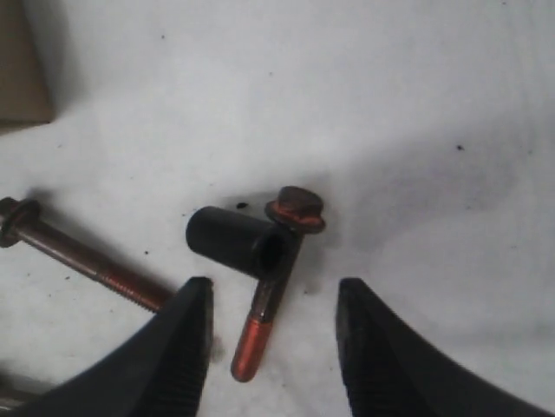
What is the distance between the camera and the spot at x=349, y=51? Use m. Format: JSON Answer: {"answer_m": 0.136}
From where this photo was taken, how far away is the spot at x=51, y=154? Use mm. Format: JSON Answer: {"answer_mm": 165}
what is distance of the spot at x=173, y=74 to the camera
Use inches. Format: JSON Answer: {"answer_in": 5.9}
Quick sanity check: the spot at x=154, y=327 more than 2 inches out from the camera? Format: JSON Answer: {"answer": true}
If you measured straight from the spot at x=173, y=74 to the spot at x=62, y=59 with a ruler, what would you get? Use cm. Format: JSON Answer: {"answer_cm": 4.4}
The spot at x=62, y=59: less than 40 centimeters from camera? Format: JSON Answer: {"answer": true}
